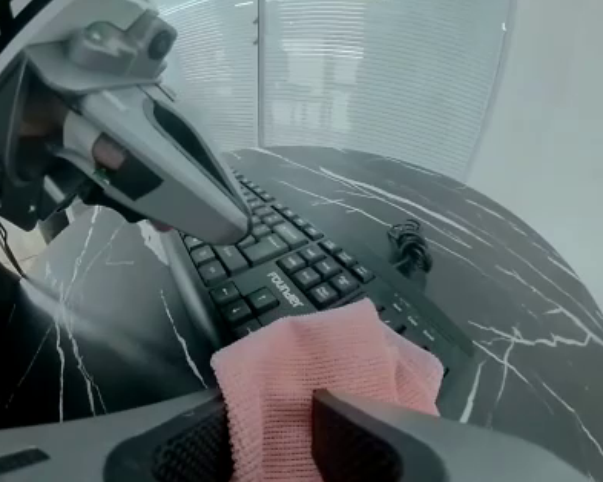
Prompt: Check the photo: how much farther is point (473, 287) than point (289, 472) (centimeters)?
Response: 12.6

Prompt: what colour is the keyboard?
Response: The keyboard is black.

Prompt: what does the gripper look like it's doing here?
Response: It seems to be wiping down a keyboard with a cloth.

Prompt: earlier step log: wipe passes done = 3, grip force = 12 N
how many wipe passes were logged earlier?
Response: 3 passes

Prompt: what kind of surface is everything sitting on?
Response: Dark marble-patterned tabletop with white veins

